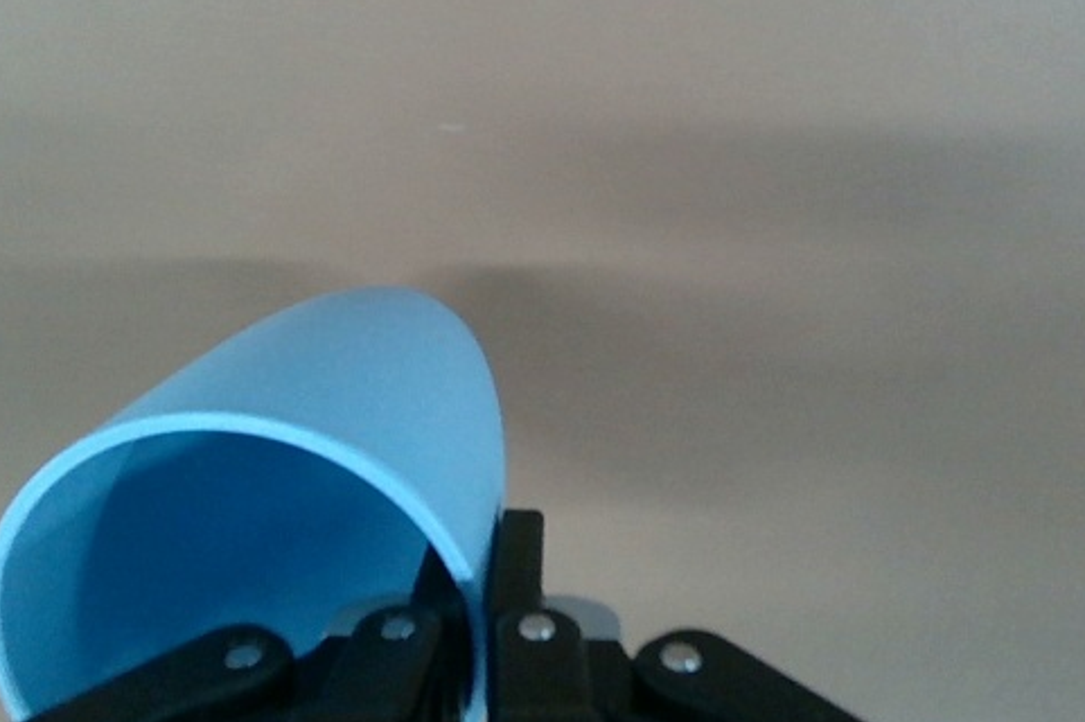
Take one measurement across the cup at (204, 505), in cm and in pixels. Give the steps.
Physical size ~ 7.0 cm
Opposite edges: (25, 485), (489, 538)
Apparent size = sqrt((489 - 25)**2 + (538 - 485)**2) = 467 px
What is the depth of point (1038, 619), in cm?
33.1
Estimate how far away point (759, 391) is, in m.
0.30
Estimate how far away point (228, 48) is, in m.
0.26
